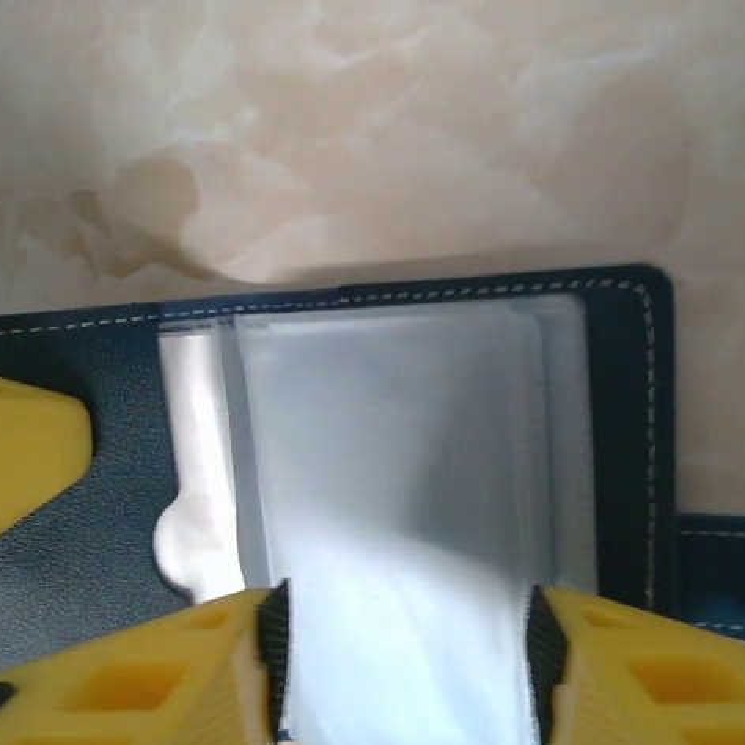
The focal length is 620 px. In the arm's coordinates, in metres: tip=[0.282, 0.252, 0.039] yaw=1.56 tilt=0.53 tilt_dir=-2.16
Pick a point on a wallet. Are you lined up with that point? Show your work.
Wallet: pixel (514, 396)
Where the gripper would land: (467, 551)
Offset right in the image ≈ 0.008 m
Offset up in the image ≈ 0.030 m
Image right, in the arm's axes = (cos(yaw), sin(yaw)) = (cos(1.56), sin(1.56)) = (0.011, 1.000)
Image up, in the arm's axes = (-sin(yaw), cos(yaw)) = (-1.000, 0.011)
Move = offset right × image right + offset up × image up = 0.008 × (0.011, 1.000) + 0.030 × (-1.000, 0.011) = (-0.030, 0.008) m
Target = tip + move = (0.282, 0.252) + (-0.030, 0.008) = (0.252, 0.260) m
Distance to move = √((-0.030)² + 0.008²) = 0.031 m
Lined up (within 0.02 m)? 0.031 ≥ 0.02, so no
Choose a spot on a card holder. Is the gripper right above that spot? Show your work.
Card holder: pixel (69, 577)
Where the gripper would land: (467, 551)
Offset right in the image ≈ -0.094 m
Offset up in the image ≈ -0.019 m
Image right, in the arm's axes = (cos(yaw), sin(yaw)) = (cos(1.56), sin(1.56)) = (0.011, 1.000)
Image up, in the arm's axes = (-sin(yaw), cos(yaw)) = (-1.000, 0.011)
Move = offset right × image right + offset up × image up = -0.094 × (0.011, 1.000) + (-0.019) × (-1.000, 0.011) = (0.018, -0.094) m
Target = tip + move = (0.282, 0.252) + (0.018, -0.094) = (0.300, 0.158) m
Distance to move = √(0.018² + (-0.094)²) = 0.096 m
Lined up (within 0.02 m)? 0.096 ≥ 0.02, so no
